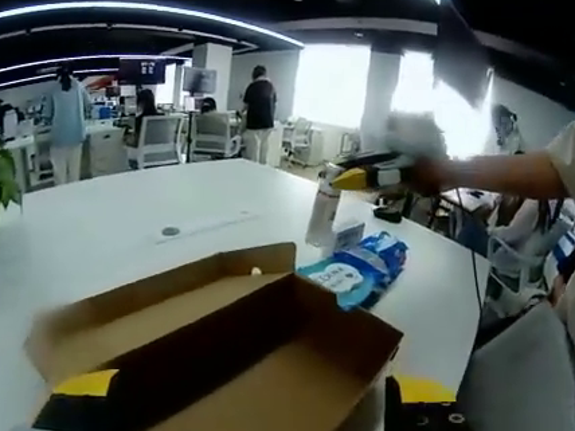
For this image, determine the depth of the cardboard shoe box near x=257, y=394. No need to be exact.
I'd estimate 259 millimetres.
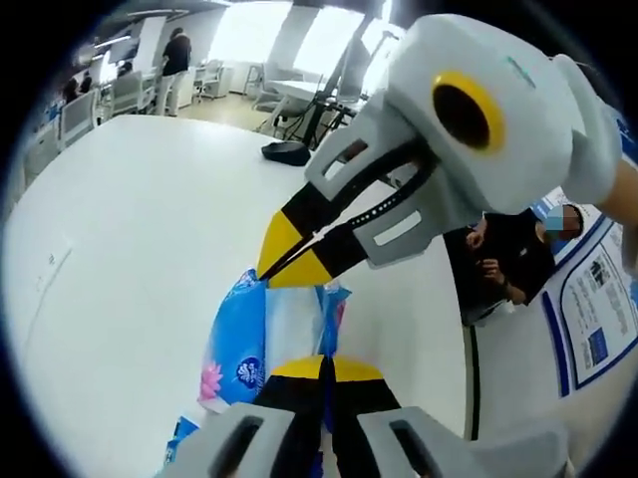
For this image, determine the depth of the blue tissue pack near x=242, y=344. No need to be exact.
I'd estimate 115 millimetres.
